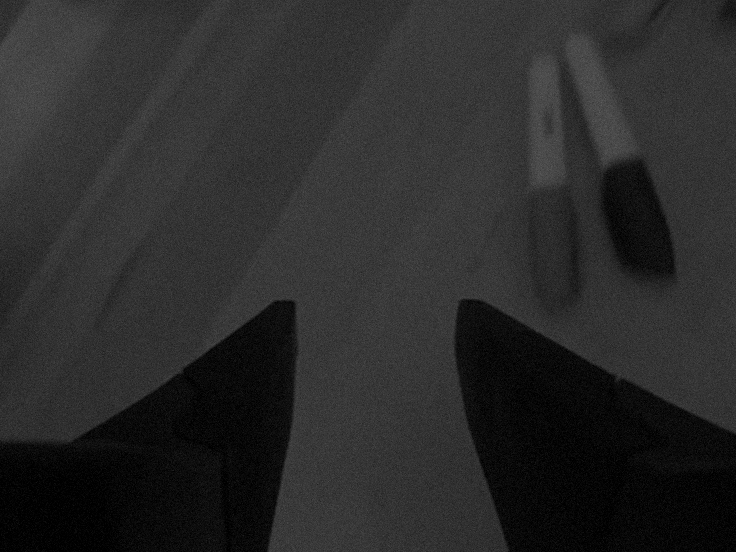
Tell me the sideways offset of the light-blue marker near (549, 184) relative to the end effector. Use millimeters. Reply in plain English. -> Best guess: 68 mm right.
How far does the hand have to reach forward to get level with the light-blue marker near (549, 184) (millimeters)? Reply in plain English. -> Estimated 89 mm.
